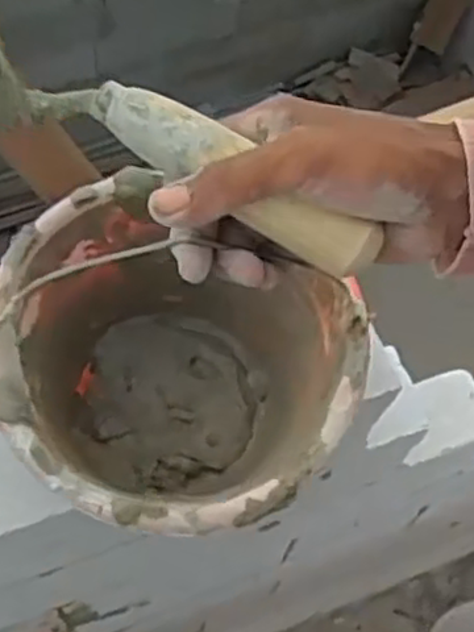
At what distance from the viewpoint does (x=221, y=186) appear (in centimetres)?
35.9

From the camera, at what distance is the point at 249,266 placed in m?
0.407

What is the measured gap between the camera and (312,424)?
2.109ft

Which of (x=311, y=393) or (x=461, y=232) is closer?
(x=461, y=232)

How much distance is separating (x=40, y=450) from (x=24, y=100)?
22.7 centimetres

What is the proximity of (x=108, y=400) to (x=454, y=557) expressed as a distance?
224.3 centimetres

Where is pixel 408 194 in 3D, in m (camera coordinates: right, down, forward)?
(0.071, -0.051, 0.366)

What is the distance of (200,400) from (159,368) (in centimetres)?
4.9

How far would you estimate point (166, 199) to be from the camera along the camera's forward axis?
362mm

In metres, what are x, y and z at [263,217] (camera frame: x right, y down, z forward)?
(0.011, -0.043, 0.380)

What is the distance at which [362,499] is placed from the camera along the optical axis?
1299mm

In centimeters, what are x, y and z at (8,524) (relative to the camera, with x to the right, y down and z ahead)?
(-17.3, 15.8, 64.1)

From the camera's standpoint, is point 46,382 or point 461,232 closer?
point 461,232

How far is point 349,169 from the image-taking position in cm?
35.4

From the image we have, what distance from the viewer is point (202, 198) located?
1.184 feet

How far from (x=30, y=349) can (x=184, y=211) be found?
0.324 metres

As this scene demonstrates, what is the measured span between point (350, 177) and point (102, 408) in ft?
1.279

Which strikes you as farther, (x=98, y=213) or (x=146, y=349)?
(x=146, y=349)

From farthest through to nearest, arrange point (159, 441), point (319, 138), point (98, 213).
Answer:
point (159, 441), point (98, 213), point (319, 138)

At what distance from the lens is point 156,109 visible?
0.380 m

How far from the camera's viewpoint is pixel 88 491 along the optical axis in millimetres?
501

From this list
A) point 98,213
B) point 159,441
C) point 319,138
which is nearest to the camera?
point 319,138

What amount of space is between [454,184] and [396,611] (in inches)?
102.37
